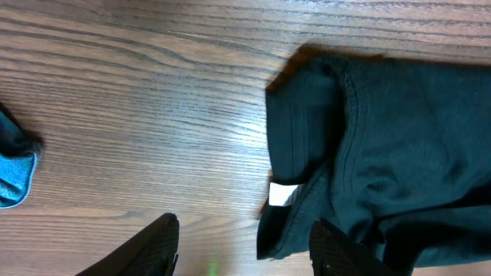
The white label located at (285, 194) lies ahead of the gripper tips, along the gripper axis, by 0.09 meters.
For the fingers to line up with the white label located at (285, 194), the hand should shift 0.03 meters right.
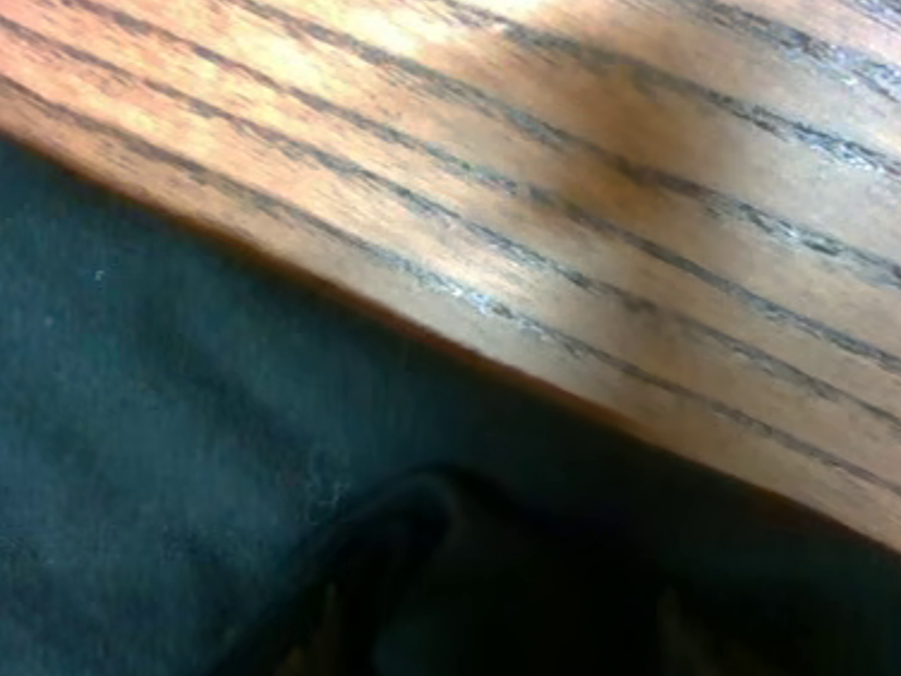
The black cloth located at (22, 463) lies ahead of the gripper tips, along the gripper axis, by 0.02 meters.
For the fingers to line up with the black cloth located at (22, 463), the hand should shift 0.07 meters left.
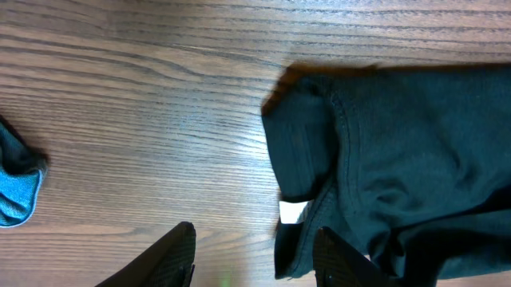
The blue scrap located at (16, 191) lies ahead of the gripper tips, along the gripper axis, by 0.06 meters.
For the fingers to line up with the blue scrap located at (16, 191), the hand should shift 0.15 meters left.
